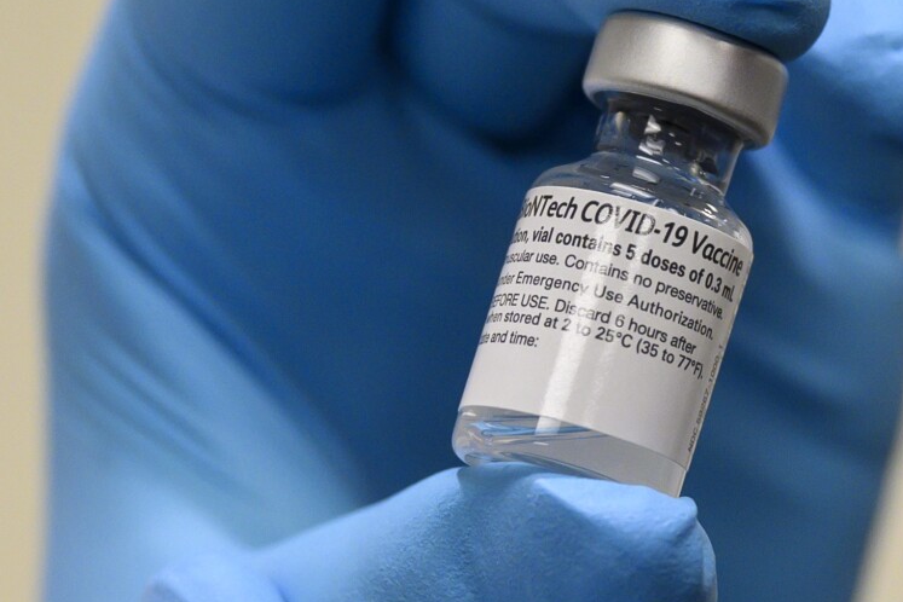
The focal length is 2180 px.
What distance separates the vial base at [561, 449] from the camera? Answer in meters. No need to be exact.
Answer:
0.15 m
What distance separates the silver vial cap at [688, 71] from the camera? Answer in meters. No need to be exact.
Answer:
0.15 m
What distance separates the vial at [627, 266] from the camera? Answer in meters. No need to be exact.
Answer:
0.14 m
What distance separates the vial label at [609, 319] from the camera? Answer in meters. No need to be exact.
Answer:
0.14 m
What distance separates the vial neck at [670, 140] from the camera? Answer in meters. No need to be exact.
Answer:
0.15 m
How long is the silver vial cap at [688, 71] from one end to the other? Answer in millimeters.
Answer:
13 mm
